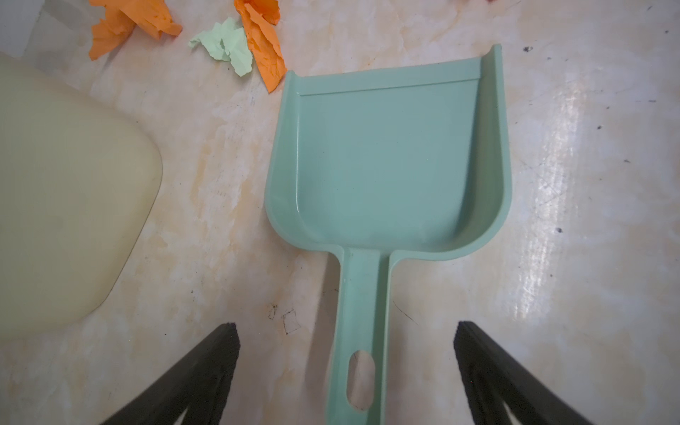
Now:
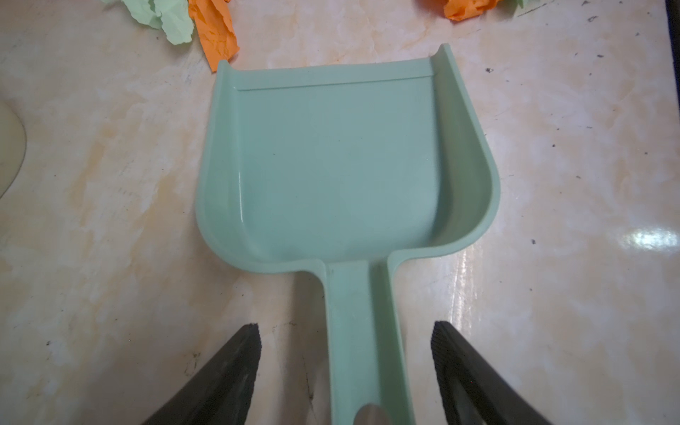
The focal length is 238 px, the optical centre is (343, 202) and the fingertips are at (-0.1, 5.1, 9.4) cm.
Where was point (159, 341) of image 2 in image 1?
[251, 295]
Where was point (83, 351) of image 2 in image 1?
[210, 298]
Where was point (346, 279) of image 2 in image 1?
[361, 263]
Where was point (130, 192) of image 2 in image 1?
[224, 193]
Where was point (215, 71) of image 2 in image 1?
[271, 90]
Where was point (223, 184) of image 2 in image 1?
[283, 186]
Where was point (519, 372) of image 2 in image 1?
[529, 346]
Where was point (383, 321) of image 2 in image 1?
[382, 297]
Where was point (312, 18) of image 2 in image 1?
[346, 26]
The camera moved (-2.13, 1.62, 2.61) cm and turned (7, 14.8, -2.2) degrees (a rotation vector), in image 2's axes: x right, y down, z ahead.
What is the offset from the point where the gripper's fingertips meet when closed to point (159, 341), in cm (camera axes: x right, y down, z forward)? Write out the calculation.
In image 1: (251, 295)
Lens distortion: small
Without the rotation = (251, 295) rotated by (-7, -14.8, 2.2) degrees = (156, 343)
Parallax in x = 156 - 159 = -3 px, too small to triangulate
Depth: about 11.9 cm
Right of the camera: about -9.2 cm
Down from the camera: about 6.5 cm
From the fingertips = (right, down, depth) - fingertips = (-9.2, 6.5, 11.9) - (-0.1, 5.1, 9.4) = (-9.1, 1.4, 2.5) cm
Is that point where the fingertips would close? no
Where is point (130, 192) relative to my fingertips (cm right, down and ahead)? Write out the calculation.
In image 1: (224, 193)
Lens distortion: small
Without the rotation = (224, 193) rotated by (-7, -14.8, 2.2) degrees = (133, 217)
Parallax in y = 217 - 192 = 25 px
Pixels from centre = 217 - 202 = 15 px
Depth = (focal length * move down - pixels from centre * move ahead) / parallax = (238 * 1.62 - 15 * 2.61) / 25 = (385.56 - 39.15) / 25 = 346.41 / 25 = 13.9 cm
Right of the camera = (x - centre x) * depth / focal length = (130 - 343) * 13.9 / 238 = -12.4 cm
Down from the camera = (y - centre y) * depth / focal length = (192 - 202) * 13.9 / 238 = -0.6 cm
From the fingertips = (right, down, depth) - fingertips = (-12.4, -0.6, 13.9) - (-0.1, 5.1, 9.4) = (-12.3, -5.7, 4.5) cm
Is that point where the fingertips would close? no
